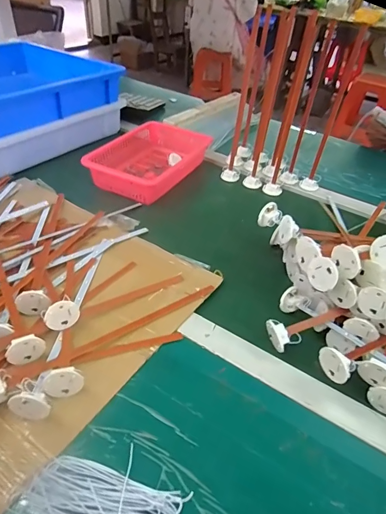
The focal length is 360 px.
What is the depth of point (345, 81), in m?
0.658
